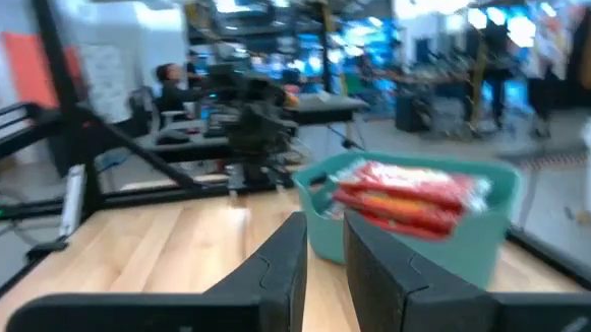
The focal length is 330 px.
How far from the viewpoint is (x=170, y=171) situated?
0.75m

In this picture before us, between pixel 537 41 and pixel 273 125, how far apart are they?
168.94 inches

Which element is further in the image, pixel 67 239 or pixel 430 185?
pixel 67 239

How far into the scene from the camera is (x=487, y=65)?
3.75 metres

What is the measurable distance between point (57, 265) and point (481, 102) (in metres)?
4.35

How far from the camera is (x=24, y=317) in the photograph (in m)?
0.03

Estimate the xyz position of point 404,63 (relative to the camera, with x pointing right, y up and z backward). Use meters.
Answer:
(1.529, 1.442, -4.604)

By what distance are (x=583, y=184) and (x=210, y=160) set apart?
288.4cm

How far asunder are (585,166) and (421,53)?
2401 millimetres

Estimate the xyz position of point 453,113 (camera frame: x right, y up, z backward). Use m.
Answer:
(1.965, 0.658, -4.072)

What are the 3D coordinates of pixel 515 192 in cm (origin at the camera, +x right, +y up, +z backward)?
(25.9, -3.1, -38.4)

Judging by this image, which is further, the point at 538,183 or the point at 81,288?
the point at 538,183

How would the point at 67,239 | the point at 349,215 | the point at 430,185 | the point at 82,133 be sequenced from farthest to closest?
the point at 82,133 > the point at 67,239 > the point at 430,185 > the point at 349,215

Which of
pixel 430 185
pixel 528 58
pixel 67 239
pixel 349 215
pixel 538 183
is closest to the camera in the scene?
pixel 349 215

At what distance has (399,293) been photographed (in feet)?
0.21

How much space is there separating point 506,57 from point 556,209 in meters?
2.33

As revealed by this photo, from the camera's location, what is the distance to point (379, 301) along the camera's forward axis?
7.6 cm

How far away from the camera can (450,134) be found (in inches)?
155.81

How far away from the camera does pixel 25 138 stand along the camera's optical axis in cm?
66.0

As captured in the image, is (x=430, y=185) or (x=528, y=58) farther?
(x=528, y=58)

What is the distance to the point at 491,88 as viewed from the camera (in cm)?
385.0

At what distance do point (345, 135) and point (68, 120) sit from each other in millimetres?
1037

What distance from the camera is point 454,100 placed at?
4.09 meters
